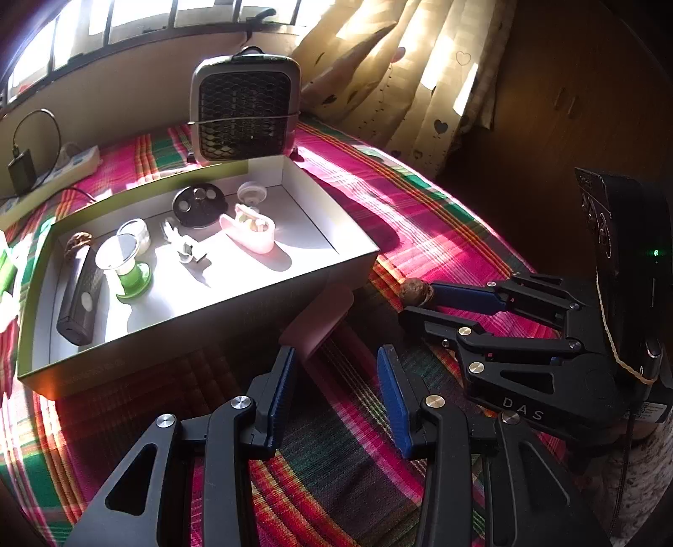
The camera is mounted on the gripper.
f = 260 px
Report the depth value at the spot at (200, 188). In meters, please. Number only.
0.184
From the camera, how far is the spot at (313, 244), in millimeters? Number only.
197
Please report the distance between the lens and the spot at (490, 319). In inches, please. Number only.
7.4
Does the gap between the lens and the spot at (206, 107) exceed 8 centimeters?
Yes
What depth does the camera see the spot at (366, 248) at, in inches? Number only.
6.4
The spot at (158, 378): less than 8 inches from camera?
Yes
